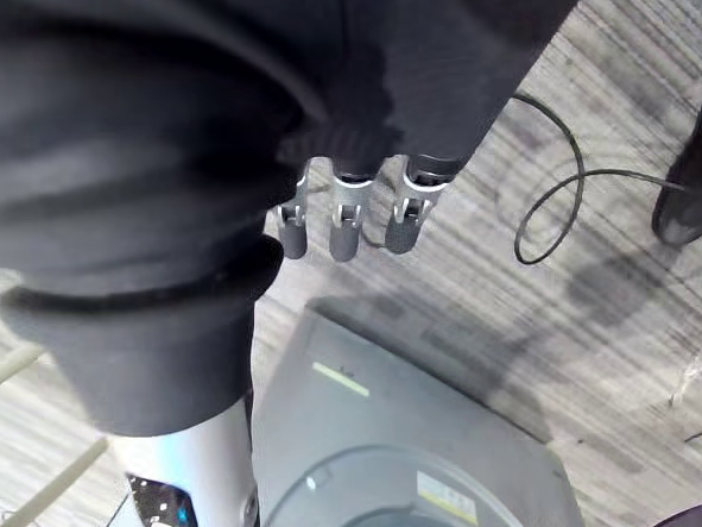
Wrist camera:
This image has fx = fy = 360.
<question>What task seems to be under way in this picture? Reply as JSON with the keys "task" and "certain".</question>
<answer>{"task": "robot hand held above a grey appliance-like object, exact task unclear", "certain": false}</answer>
<question>I'm checking: the spot at <63, 220> further than 20 mm from the camera?</question>
<answer>Yes</answer>
<question>I need to know which of the spot at <685, 512> and the spot at <694, 345> is farther from the camera.</question>
<answer>The spot at <694, 345></answer>
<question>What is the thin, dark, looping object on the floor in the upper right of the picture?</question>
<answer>A black cable</answer>
<question>What's the camera's distance to the spot at <436, 449>, in mm?</question>
<answer>531 mm</answer>
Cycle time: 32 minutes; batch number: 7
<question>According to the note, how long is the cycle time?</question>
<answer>The cycle time is 32 minutes.</answer>
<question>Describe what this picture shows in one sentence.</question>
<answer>A dark robotic hand with grey jointed fingers hangs over a grey object with a rounded front part, on a streaky grey wood-look floor with a looping black cable.</answer>
